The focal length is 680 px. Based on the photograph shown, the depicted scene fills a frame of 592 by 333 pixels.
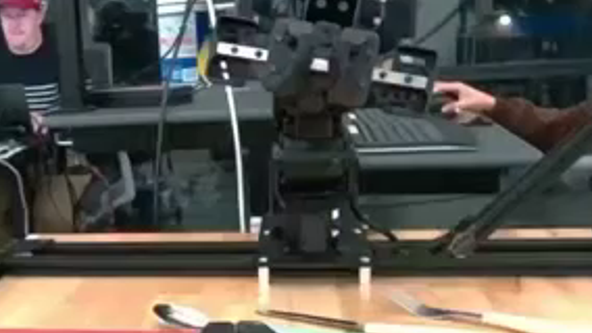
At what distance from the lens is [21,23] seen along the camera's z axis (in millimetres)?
2660

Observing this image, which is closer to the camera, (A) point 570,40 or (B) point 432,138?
(B) point 432,138

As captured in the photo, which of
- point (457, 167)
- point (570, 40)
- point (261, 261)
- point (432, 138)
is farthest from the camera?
point (570, 40)

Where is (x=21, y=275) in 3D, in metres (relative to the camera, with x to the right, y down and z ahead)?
(-0.313, 0.124, 0.726)

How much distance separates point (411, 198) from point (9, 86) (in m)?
1.860

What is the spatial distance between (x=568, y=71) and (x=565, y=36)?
165 mm

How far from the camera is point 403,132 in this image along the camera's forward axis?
1241 millimetres

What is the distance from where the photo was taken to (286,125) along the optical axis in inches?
26.73

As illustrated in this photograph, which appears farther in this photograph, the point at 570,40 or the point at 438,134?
the point at 570,40

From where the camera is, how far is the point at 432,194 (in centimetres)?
105.7

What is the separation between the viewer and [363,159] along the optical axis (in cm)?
105.1

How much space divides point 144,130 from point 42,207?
109.1 cm

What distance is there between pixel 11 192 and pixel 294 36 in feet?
6.150

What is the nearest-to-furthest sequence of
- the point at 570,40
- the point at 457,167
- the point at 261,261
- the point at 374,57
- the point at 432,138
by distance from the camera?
the point at 374,57 → the point at 261,261 → the point at 457,167 → the point at 432,138 → the point at 570,40

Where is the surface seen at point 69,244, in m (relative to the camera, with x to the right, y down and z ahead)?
(-0.283, 0.097, 0.812)

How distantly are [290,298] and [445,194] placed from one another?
0.454m

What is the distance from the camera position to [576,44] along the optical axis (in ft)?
11.651

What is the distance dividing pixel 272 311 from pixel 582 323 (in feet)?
0.859

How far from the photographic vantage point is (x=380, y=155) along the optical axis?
107.2cm

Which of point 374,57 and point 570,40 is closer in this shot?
point 374,57

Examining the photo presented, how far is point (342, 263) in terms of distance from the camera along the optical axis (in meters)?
0.724

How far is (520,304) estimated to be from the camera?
0.650m

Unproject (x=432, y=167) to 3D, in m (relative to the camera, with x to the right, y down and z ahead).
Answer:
(0.192, 0.005, 1.048)
